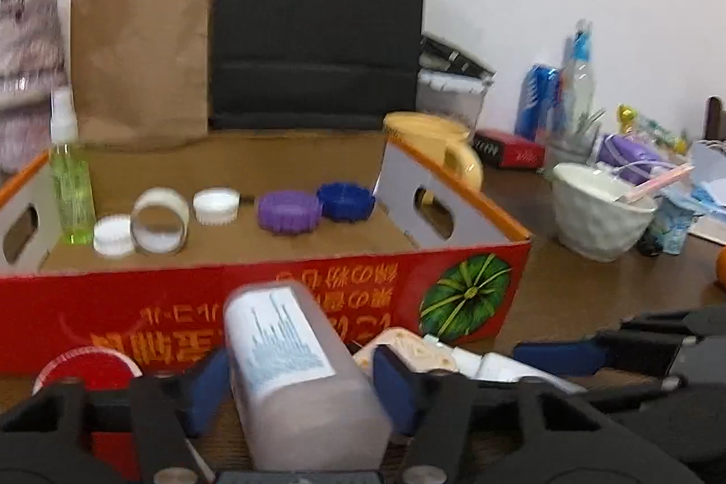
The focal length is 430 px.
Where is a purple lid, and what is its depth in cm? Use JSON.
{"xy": [289, 213], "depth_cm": 34.7}
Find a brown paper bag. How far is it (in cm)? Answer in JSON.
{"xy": [140, 23], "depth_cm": 46.6}
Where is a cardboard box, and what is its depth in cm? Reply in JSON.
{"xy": [20, 298], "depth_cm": 16.7}
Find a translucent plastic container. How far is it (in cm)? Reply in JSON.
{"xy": [305, 362], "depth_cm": 13.1}
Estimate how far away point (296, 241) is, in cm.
34.8
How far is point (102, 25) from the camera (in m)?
0.468
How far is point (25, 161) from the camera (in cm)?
48.5
